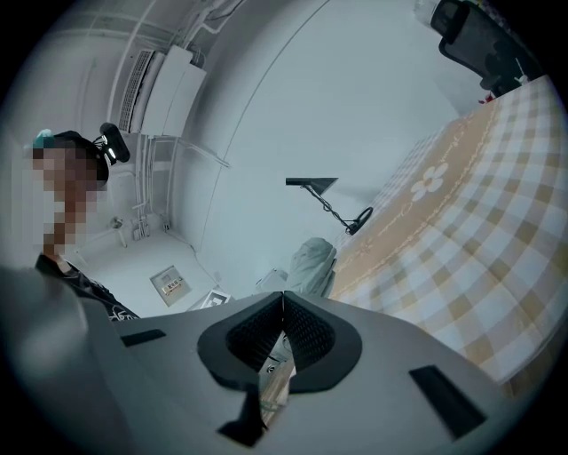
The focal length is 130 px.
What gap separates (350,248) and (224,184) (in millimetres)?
1432

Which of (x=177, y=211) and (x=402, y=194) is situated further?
(x=177, y=211)

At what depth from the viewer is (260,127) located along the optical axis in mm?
1061

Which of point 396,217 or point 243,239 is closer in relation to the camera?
point 396,217

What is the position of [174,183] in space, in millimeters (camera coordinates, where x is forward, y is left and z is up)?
(1840, 1823, 718)

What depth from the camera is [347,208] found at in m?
0.99

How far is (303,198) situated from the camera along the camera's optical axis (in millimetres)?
1123

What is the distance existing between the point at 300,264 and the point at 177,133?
2036mm

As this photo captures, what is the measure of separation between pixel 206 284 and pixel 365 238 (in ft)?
7.78

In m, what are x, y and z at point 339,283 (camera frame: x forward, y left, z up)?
(0.469, -0.216, -0.220)

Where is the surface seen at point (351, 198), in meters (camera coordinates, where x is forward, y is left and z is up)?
(0.950, -0.525, 0.211)

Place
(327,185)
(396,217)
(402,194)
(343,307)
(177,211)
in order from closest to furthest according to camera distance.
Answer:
(343,307) → (396,217) → (402,194) → (327,185) → (177,211)

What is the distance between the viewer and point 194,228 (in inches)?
78.55

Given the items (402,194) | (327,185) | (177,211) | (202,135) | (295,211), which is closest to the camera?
(402,194)

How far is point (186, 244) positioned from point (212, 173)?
1621 mm

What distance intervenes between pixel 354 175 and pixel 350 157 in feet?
0.44

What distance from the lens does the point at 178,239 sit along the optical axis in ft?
7.33

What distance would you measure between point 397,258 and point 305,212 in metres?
0.90

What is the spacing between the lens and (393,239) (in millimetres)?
350

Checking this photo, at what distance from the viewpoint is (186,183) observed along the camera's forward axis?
1733 mm

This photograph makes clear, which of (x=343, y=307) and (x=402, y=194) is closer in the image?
(x=343, y=307)

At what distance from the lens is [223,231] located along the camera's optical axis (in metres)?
1.69

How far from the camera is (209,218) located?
5.724ft
